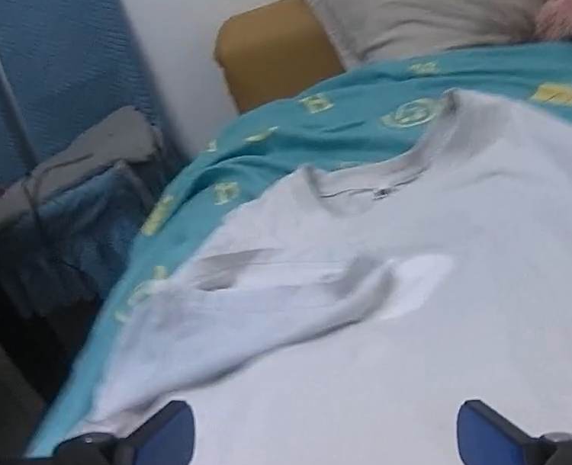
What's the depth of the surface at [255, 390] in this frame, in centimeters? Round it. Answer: Roughly 35 centimeters.
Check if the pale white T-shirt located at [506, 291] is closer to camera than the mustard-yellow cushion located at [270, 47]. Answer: Yes.
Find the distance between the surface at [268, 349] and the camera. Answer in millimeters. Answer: 376 millimeters or so.
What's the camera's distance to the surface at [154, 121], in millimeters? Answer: I'd say 1357 millimeters.
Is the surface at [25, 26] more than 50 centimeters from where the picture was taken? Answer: Yes.
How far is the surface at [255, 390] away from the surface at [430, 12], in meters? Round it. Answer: About 0.82 meters apart.
